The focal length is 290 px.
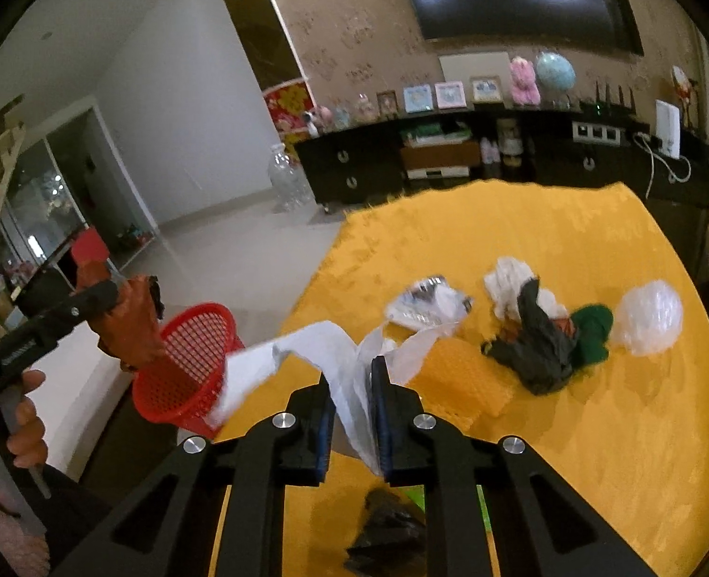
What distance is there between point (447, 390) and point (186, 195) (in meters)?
3.070

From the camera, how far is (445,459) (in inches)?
2.36

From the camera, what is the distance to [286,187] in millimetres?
1749

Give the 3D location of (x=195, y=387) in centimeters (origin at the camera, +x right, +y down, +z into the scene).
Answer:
(-29.0, 17.8, 45.1)

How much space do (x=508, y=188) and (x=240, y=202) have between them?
2.280 meters

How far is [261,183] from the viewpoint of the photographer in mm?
2104

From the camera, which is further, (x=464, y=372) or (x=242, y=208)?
(x=242, y=208)

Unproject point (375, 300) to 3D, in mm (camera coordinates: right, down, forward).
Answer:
(25, 14, 334)

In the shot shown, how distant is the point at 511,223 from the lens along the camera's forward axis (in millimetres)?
371

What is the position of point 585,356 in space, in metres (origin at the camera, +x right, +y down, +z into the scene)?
(0.184, 0.053, 0.173)

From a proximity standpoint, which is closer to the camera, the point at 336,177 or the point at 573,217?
the point at 573,217

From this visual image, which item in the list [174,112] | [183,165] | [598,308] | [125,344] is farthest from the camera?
[183,165]

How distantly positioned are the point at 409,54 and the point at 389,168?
0.705 metres

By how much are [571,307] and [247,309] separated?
109.2 centimetres

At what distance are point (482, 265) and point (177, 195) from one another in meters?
3.134

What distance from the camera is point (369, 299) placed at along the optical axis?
339mm

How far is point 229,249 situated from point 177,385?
1395 millimetres

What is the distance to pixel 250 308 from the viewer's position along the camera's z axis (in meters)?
1.110

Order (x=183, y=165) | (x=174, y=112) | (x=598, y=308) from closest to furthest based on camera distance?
(x=598, y=308), (x=174, y=112), (x=183, y=165)

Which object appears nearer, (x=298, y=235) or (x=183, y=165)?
(x=298, y=235)

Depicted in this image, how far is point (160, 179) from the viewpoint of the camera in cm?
244.0

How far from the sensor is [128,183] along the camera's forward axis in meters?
2.605

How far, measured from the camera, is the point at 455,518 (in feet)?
0.138
